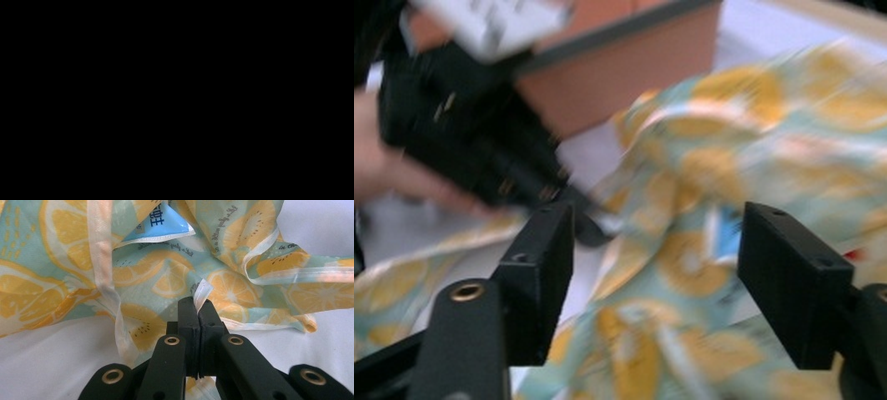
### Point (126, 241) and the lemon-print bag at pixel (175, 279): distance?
approximately 40 millimetres

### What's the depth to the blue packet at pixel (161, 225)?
approximately 128 millimetres

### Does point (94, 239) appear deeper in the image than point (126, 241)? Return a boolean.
false

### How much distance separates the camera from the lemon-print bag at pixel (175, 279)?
approximately 123 millimetres

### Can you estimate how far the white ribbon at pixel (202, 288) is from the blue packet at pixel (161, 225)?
approximately 58 millimetres

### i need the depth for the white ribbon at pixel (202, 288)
approximately 103 millimetres

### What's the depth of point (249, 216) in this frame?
approximately 150 millimetres

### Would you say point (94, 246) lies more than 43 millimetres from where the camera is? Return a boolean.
true

